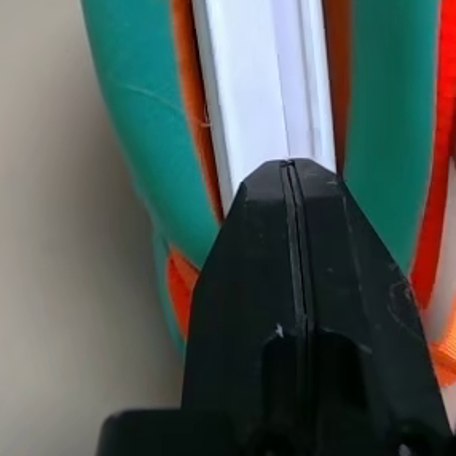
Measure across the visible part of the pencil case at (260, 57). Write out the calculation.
Real size ≈ 2.9 cm
Endpoints: (201, 65), (326, 50)
Size in pixels = √((326 - 201)² + (65 - 50)²) = 126 px
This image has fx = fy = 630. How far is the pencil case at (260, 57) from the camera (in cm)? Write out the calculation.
Depth = focal length × real size / size in pixels = 630 × 2.9 / 126 = 14.5 cm
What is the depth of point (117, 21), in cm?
14.1
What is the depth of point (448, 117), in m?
0.14
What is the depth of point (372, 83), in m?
0.14
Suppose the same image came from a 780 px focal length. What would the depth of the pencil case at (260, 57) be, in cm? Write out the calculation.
Depth = focal length × real size / size in pixels = 780 × 2.9 / 126 = 18.0 cm
